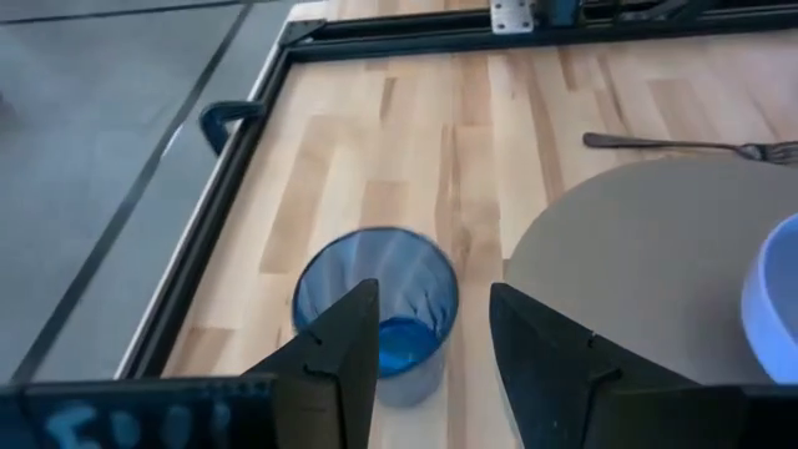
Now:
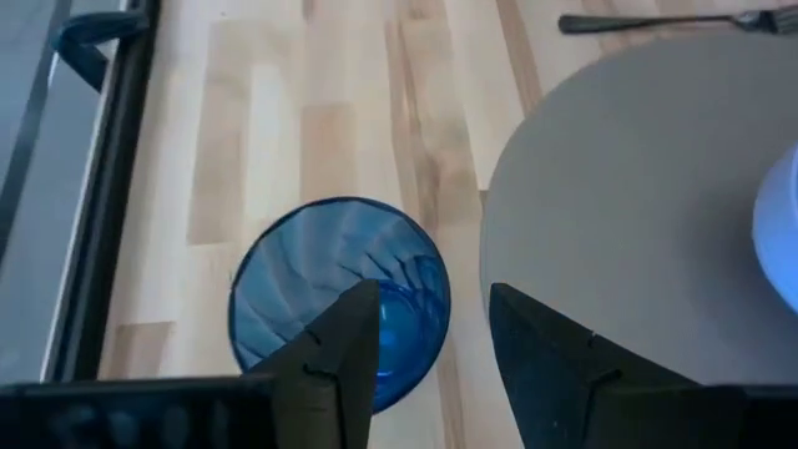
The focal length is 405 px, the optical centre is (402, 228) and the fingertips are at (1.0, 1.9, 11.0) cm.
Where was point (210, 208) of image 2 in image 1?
[281, 248]
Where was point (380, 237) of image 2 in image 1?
[415, 273]
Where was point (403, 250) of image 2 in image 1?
[431, 286]
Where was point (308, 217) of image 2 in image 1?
[361, 241]
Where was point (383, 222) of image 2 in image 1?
[419, 255]
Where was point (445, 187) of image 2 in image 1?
[474, 253]
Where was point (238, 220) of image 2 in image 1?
[302, 258]
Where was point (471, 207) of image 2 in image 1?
[494, 271]
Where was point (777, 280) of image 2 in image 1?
[757, 348]
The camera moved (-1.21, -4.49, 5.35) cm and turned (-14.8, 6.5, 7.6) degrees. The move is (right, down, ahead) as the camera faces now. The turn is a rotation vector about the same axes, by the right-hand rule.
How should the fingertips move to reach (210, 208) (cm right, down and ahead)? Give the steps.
Same point in image 1: (281, 248)
Lens distortion: small
With the camera's turn undone = (281, 248) rotated by (14.8, -6.5, -7.6) degrees = (223, 161)
Parallax in y = 161 − 208 = -47 px
Pixels from centre = 161 − 228 = -67 px
Depth = (focal length × move down − pixels from centre × move ahead) / parallax = (405 × (-4.49) − (-67) × 5.35) / (-47) = (-1818.45 − (-358.45)) / (-47) = -1460 / (-47) = 31.1 cm
Right of the camera ≈ -14.9 cm
Down from the camera ≈ -1.5 cm
From the fingertips = (right, down, depth) − fingertips = (-14.9, -1.5, 31.1) − (1.0, 1.9, 11.0) = (-15.9, -3.4, 20.1) cm
Between the fingers? no
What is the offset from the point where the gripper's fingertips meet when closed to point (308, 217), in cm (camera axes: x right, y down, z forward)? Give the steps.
Same point in image 1: (361, 241)
Lens distortion: small
With the camera's turn undone = (361, 241) rotated by (14.8, -6.5, -7.6) degrees = (307, 143)
Parallax in y = 143 − 217 = -74 px
Pixels from centre = 143 − 228 = -85 px
Depth = (focal length × move down − pixels from centre × move ahead) / parallax = (405 × (-4.49) − (-85) × 5.35) / (-74) = (-1818.45 − (-454.75)) / (-74) = -1363.7 / (-74) = 18.4 cm
Right of the camera = (x − centre x) × depth / focal length = (308 − 402) × 18.4 / 405 = -4.3 cm
Down from the camera = (y − centre y) × depth / focal length = (217 − 228) × 18.4 / 405 = -0.5 cm
From the fingertips = (right, down, depth) − fingertips = (-4.3, -0.5, 18.4) − (1.0, 1.9, 11.0) = (-5.3, -2.4, 7.4) cm
Between the fingers? no
